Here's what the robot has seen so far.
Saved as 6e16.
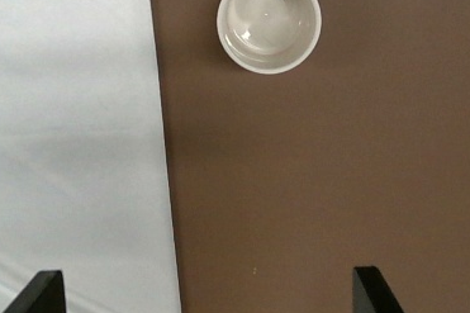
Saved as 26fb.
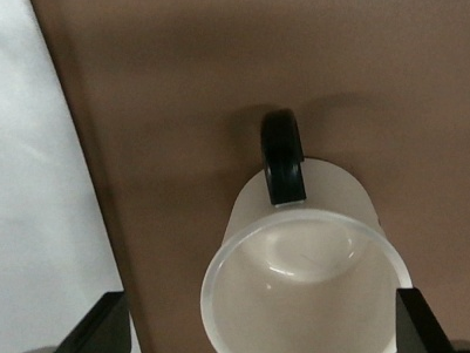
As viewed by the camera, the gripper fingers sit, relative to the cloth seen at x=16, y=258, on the right.
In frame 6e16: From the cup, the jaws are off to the left as seen in the photo.
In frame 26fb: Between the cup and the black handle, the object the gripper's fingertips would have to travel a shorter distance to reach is the black handle.
